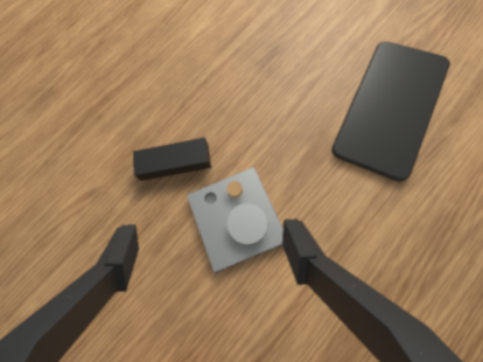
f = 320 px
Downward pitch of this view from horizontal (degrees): 71
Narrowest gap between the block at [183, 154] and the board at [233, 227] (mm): 20
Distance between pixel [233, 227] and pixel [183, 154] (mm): 90
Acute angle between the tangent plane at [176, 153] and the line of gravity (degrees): 90
